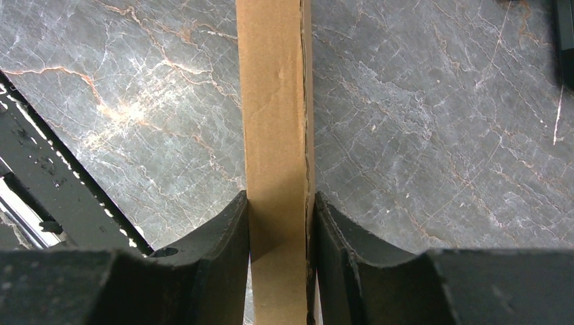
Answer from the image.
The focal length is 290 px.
(1) Determine if the end effector, advanced 2.8 inches along its pointing direction, would still be short of the brown corrugated-cardboard box at pixel (x=273, y=20).
Solution: nope
(2) Is the closest approach of the TCP's axis to the brown corrugated-cardboard box at pixel (x=273, y=20) within 1 inch?
Solution: nope
